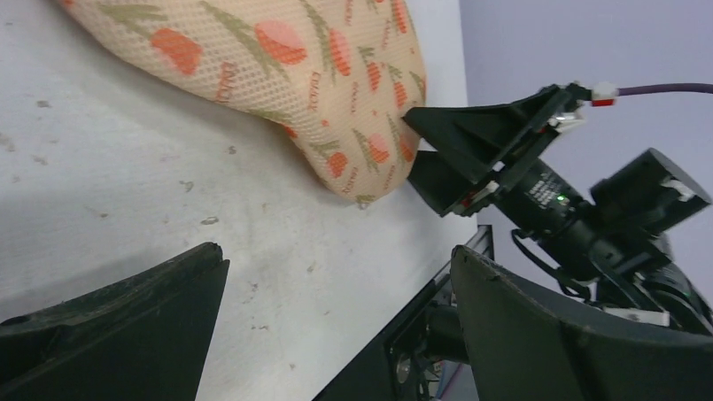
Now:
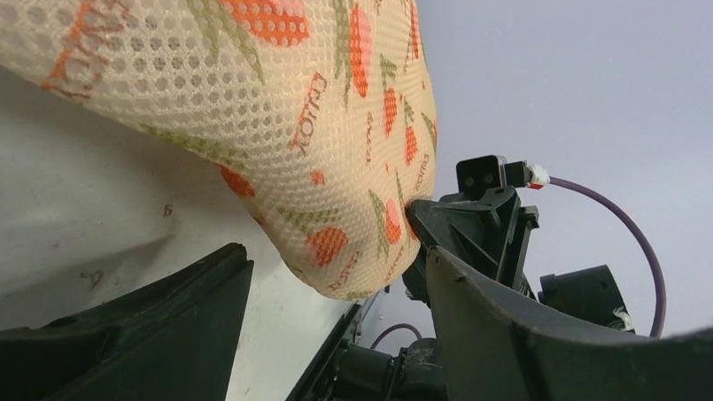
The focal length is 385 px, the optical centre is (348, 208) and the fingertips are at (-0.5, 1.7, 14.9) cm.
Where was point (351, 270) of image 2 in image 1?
[354, 180]
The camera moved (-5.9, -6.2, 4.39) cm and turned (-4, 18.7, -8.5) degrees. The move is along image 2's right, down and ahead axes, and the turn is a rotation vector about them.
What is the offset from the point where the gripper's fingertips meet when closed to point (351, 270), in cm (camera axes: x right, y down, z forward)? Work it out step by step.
In image 1: (354, 180)
Lens distortion: small
Without the rotation = (354, 180) rotated by (4, -18.7, 8.5) degrees = (231, 142)
Disparity in y = 142 - 270 = -128 px
Pixels from centre = 142 - 208 = -66 px
Depth = (focal length · move down - pixels from centre · move ahead) / disparity = (385 · (-6.2) - (-66) · 4.39) / (-128) = (-2387 - (-289.74)) / (-128) = -2097.26 / (-128) = 16.4 cm
Right of the camera = (x - centre x) · depth / focal length = (351 - 348) · 16.4 / 385 = 0.1 cm
Down from the camera = (y - centre y) · depth / focal length = (270 - 208) · 16.4 / 385 = 2.6 cm
From the fingertips = (right, down, depth) - fingertips = (0.1, 2.6, 16.4) - (-0.5, 1.7, 14.9) = (0.6, 0.9, 1.5) cm
Between the fingers? maybe
